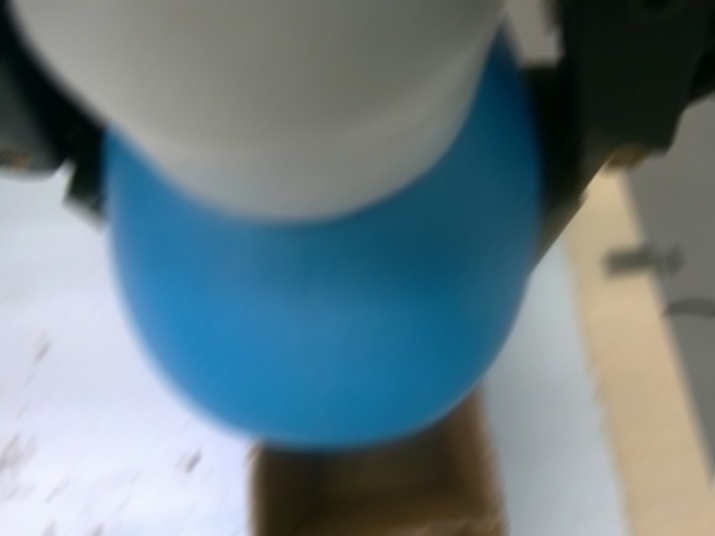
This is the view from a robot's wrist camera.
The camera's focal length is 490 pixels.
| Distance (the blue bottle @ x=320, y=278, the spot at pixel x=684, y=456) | 41.5 cm |
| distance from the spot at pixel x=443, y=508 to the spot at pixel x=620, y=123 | 21.5 cm |
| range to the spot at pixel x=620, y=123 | 7.0 cm |
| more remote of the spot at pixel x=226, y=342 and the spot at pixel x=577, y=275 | the spot at pixel x=577, y=275 |
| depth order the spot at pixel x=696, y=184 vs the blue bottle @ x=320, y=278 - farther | the spot at pixel x=696, y=184 |
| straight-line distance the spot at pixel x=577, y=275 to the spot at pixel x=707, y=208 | 95.7 cm |
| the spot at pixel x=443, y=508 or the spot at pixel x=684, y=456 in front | the spot at pixel x=443, y=508 |
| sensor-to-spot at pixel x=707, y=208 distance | 108.8 cm |
